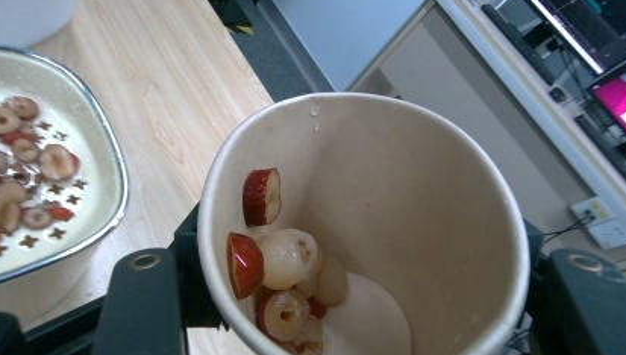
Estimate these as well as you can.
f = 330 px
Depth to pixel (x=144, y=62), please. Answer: That's 0.415 m.
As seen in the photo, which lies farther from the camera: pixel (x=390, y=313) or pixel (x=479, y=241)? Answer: That would be pixel (x=390, y=313).
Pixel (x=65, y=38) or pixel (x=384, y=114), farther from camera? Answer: The farther one is pixel (x=65, y=38).
